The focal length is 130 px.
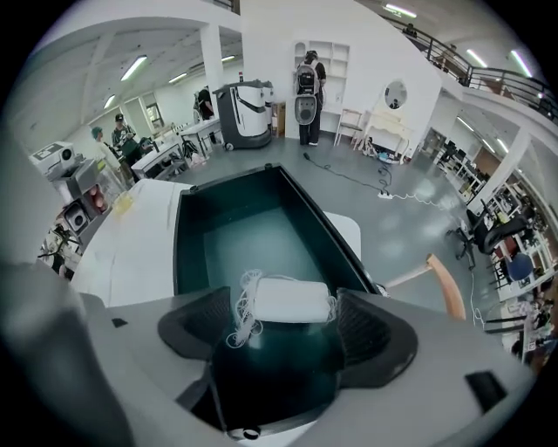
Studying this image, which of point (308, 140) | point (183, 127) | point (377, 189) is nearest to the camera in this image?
point (377, 189)

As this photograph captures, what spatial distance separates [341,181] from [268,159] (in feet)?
3.453

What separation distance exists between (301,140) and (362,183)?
4.317ft

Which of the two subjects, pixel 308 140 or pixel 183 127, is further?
pixel 183 127

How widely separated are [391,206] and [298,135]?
2045 millimetres

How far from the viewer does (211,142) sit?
2340mm

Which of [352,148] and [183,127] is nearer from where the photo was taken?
[352,148]

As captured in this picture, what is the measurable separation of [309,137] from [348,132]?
1052 millimetres

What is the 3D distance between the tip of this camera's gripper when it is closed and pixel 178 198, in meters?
0.313

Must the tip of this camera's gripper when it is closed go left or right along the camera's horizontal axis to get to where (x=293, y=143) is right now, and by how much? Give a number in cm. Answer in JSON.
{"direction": "right", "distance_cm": 23.1}

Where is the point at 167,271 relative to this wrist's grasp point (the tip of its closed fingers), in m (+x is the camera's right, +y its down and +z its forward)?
(-0.173, 0.021, 0.060)

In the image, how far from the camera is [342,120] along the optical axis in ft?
6.526

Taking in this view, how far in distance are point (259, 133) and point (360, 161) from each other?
1690 mm

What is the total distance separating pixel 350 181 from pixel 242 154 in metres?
1.610

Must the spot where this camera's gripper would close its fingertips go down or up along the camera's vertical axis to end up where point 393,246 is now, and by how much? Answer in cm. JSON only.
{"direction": "down", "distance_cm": 14.1}

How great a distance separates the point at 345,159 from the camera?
185.1cm

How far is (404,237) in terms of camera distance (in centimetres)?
103.4

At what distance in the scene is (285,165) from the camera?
66.23 inches

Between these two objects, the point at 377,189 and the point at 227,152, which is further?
the point at 227,152

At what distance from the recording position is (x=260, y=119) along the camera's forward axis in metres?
1.678

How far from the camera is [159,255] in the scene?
0.179 meters

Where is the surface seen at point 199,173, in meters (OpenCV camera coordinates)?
(-1.163, -0.744, 1.641)

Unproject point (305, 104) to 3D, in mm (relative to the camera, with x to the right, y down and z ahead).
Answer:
(364, -1776, 1520)

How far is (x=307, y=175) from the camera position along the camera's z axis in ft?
5.092

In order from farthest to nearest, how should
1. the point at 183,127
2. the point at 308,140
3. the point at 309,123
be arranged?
the point at 183,127 → the point at 308,140 → the point at 309,123

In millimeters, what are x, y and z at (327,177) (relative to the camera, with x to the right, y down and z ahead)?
(576, -591, 1532)

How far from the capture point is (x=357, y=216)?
1182mm
